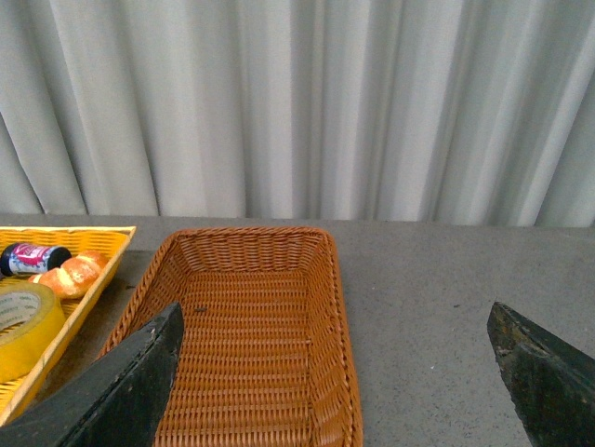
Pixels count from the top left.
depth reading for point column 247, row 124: 67.5 centimetres
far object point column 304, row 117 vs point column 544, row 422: point column 304, row 117
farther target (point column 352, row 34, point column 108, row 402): point column 352, row 34
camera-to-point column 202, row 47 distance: 57.3 centimetres
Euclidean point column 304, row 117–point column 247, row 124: 10.4 centimetres
